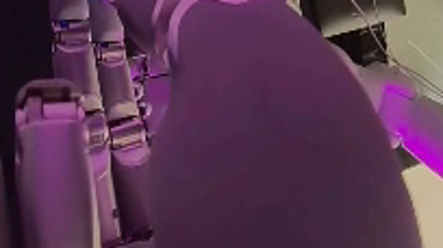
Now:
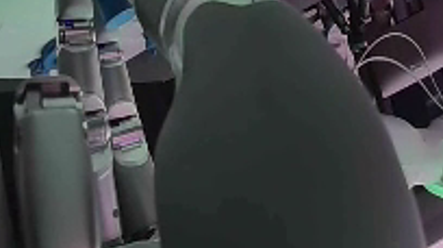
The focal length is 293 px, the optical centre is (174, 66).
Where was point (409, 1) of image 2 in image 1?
out of view
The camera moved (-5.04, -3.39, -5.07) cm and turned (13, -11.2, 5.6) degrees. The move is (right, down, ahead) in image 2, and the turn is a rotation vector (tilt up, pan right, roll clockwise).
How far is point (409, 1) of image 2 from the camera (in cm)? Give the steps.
Same point in image 1: out of view, so can't triangulate
Estimated depth ≈ 118.9 cm
